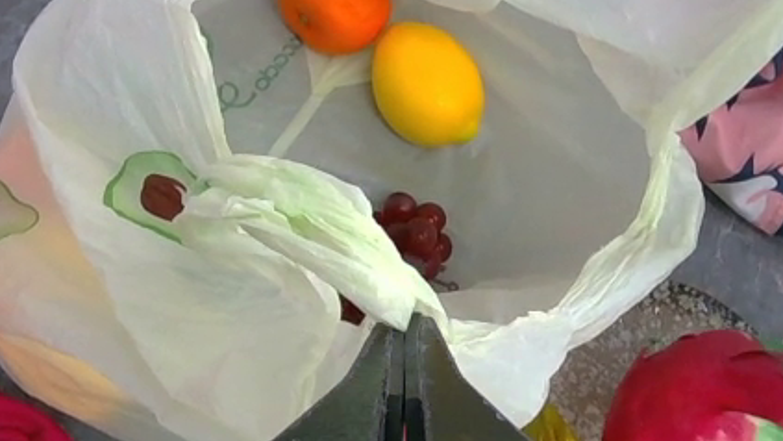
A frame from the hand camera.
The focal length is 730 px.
Using the usual image convention with the origin at the top-left corner, which has a greater row index: the red fruit seen at (430, 212) or the lemon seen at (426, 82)?
A. the red fruit
B. the lemon

A

In a Cartesian frame with y pointing up over the image, would subtracting the y of the red fruit seen at (430, 212) from the y of the lemon give a positive or negative number?
A. positive
B. negative

A

